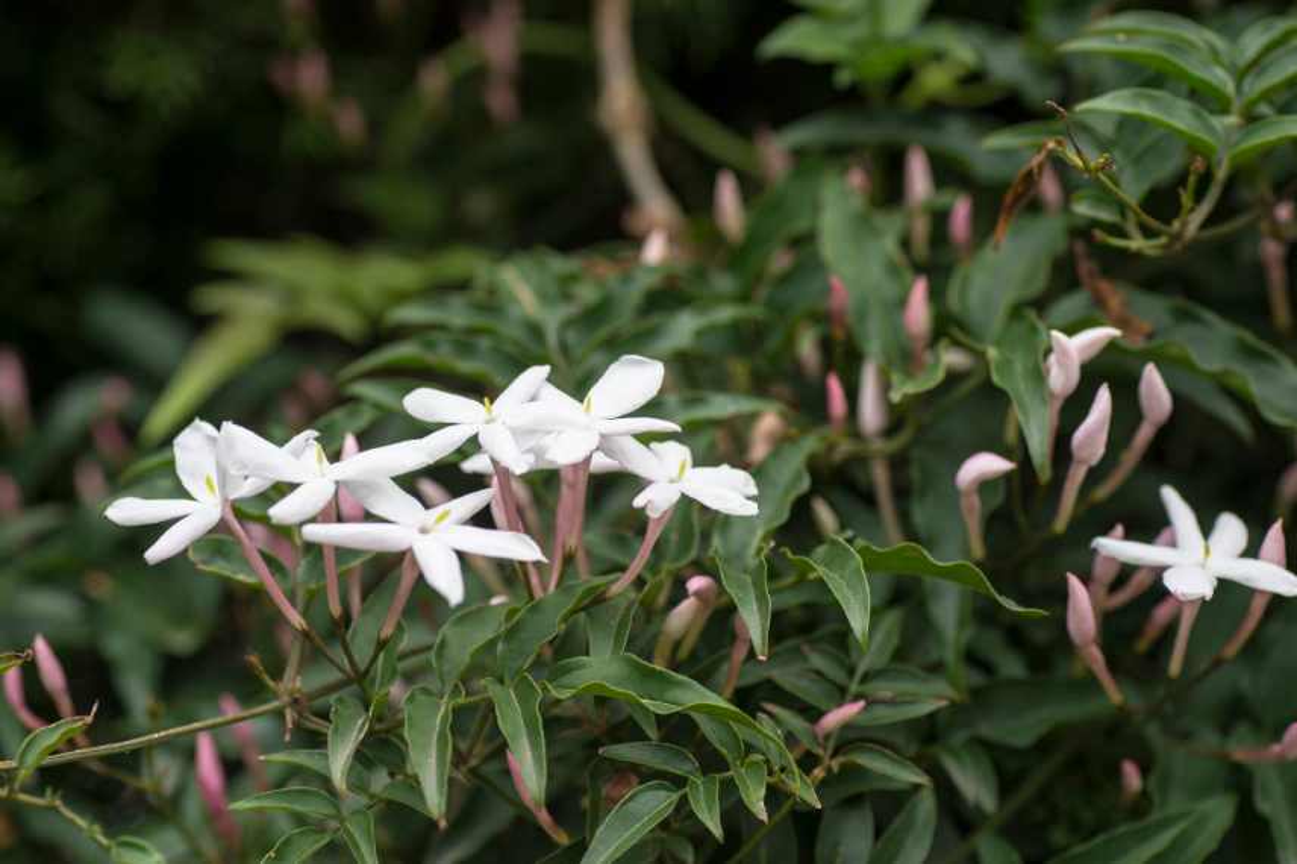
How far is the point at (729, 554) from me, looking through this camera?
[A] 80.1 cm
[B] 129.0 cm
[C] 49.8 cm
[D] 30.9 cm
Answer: [D] 30.9 cm
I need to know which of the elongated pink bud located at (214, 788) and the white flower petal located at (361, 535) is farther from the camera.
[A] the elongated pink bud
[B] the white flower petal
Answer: [A] the elongated pink bud
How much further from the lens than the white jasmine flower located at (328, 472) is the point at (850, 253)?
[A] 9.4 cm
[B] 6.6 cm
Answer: [A] 9.4 cm
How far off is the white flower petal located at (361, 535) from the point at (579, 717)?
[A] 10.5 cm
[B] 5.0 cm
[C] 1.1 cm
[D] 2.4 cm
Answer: [B] 5.0 cm
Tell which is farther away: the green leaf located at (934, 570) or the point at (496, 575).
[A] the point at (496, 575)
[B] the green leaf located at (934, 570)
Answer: [A] the point at (496, 575)
